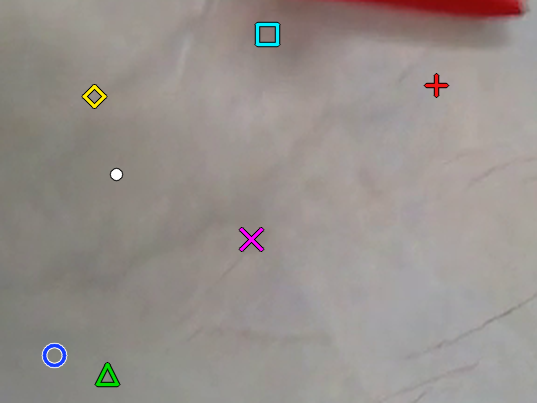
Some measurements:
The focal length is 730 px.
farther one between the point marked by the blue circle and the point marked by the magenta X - the point marked by the magenta X
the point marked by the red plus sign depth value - 16.5 cm
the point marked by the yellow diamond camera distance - 11.7 cm
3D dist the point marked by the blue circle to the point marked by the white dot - 2.8 cm
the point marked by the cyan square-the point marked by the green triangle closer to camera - the point marked by the green triangle
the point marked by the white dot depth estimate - 11.8 cm
